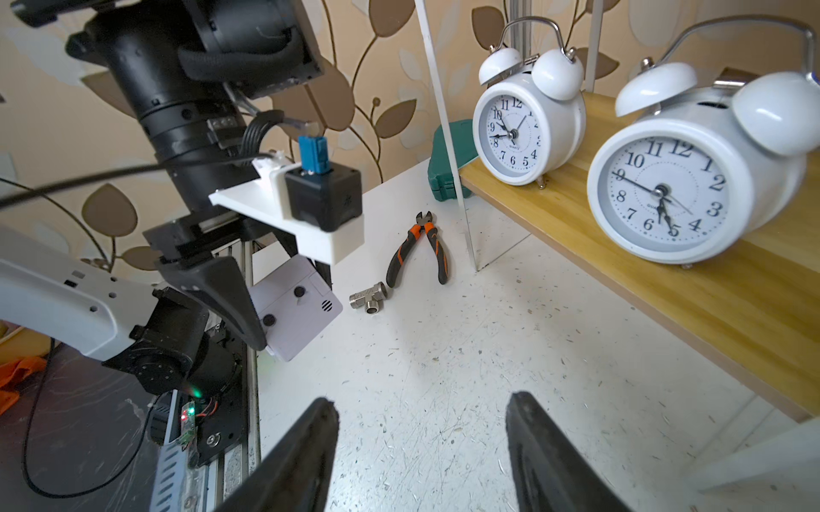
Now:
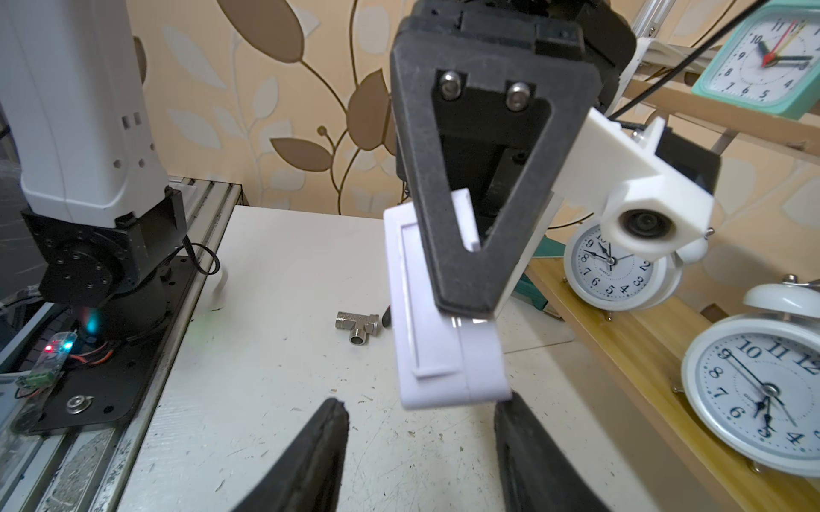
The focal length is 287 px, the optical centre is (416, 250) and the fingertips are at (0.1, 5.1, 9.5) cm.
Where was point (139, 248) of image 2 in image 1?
[163, 341]
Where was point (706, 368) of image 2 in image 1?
[613, 196]
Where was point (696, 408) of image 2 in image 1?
[613, 239]
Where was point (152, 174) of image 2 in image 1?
[130, 294]
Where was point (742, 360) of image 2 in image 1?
[634, 174]
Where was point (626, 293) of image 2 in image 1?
[537, 158]
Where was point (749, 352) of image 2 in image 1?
[636, 162]
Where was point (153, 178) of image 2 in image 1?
[135, 295]
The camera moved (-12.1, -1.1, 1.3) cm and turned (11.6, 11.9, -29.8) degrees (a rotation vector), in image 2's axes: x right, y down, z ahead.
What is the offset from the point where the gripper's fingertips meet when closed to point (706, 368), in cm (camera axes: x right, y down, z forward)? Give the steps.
Same point in image 1: (613, 196)
Lens distortion: small
With the camera's turn undone = (613, 196) rotated by (-11.6, -11.9, 29.8) degrees = (526, 335)
Shift in x = 526 - 706 = -180 px
Pixels from centre = 526 - 416 = 110 px
Depth = (focal length * move right - pixels from centre * move ahead) / shift = (287 * (-12.1) - 110 * 1.3) / (-180) = (-3472.7 - 143) / (-180) = -3615.7 / (-180) = 20.1 cm
Right of the camera ≈ 20.3 cm
Down from the camera ≈ 7.7 cm
From the fingertips = (right, down, depth) - fingertips = (20.3, 7.7, 20.1) - (0.1, 5.1, 9.5) = (20.2, 2.6, 10.6) cm
Between the fingers? no
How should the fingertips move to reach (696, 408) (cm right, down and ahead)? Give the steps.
Same point in image 1: (613, 239)
Lens distortion: small
With the camera's turn undone = (613, 239) rotated by (-11.6, -11.9, 29.8) degrees = (511, 373)
Shift in x = 511 - 696 = -185 px
Pixels from centre = 511 - 416 = 95 px
Depth = (focal length * move right - pixels from centre * move ahead) / shift = (287 * (-12.1) - 95 * 1.3) / (-185) = (-3472.7 - 123.5) / (-185) = -3596.2 / (-185) = 19.4 cm
Right of the camera ≈ 18.9 cm
Down from the camera ≈ 10.0 cm
From the fingertips = (right, down, depth) - fingertips = (18.9, 10.0, 19.4) - (0.1, 5.1, 9.5) = (18.8, 4.9, 9.9) cm
Between the fingers? no
